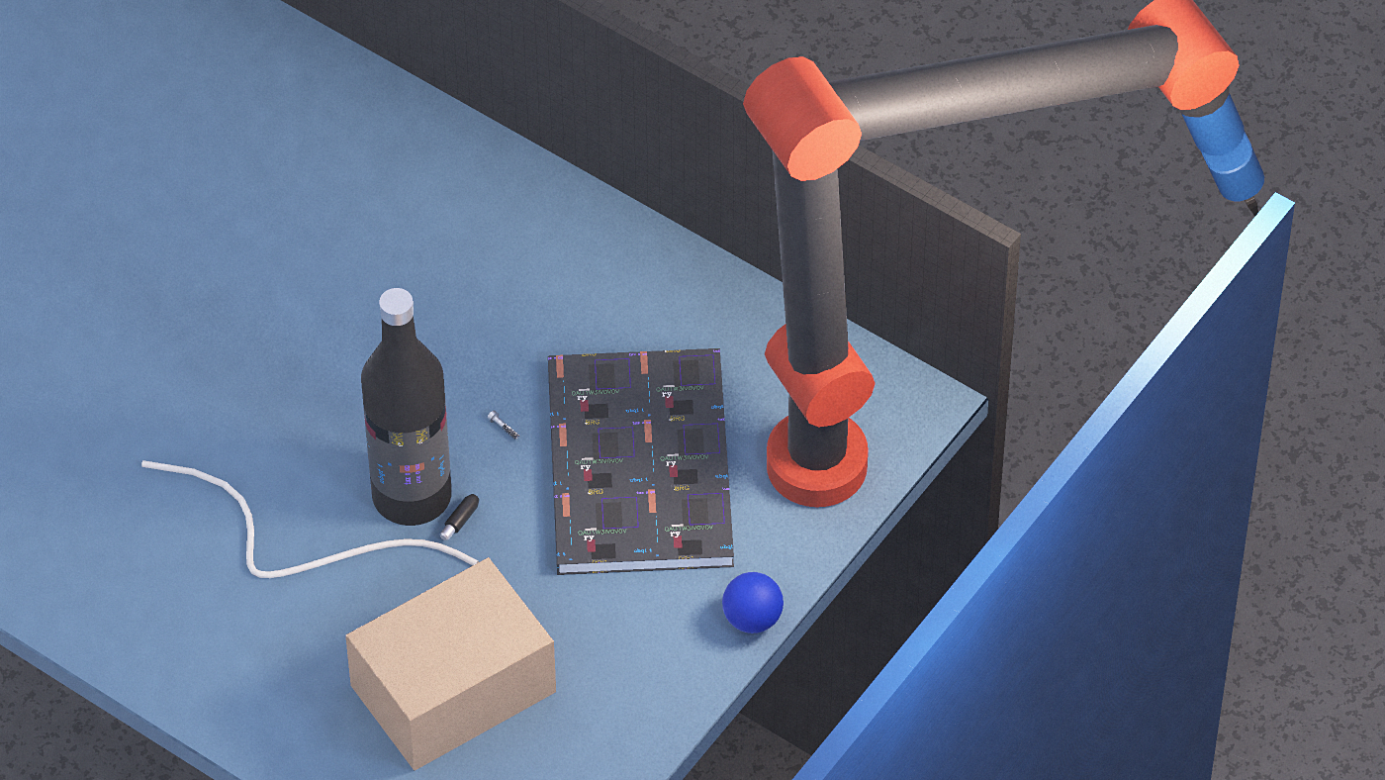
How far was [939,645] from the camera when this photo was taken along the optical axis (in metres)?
4.255

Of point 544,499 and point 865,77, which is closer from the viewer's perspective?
point 865,77

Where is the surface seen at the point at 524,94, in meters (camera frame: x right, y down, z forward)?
(-0.165, -0.291, 5.125)

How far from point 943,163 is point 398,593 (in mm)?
1538

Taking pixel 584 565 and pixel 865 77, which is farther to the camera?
pixel 584 565

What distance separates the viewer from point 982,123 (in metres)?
6.248

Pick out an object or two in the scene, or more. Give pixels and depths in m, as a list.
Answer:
- book [639,461]: 4.926 m
- ball [752,602]: 4.790 m

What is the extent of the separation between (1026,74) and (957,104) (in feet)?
0.273

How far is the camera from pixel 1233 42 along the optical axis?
632.1 cm

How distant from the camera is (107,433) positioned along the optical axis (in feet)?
16.307

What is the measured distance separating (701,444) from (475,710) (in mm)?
378

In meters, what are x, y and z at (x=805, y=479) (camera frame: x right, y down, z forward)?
(0.107, 0.084, 4.893)

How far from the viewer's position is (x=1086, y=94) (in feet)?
15.313

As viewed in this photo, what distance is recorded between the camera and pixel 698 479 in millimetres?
4914

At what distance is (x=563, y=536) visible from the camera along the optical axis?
4.876 meters

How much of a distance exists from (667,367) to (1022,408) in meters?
1.086

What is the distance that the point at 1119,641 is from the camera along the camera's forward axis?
15.486 feet

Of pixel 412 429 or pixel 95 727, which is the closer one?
pixel 412 429
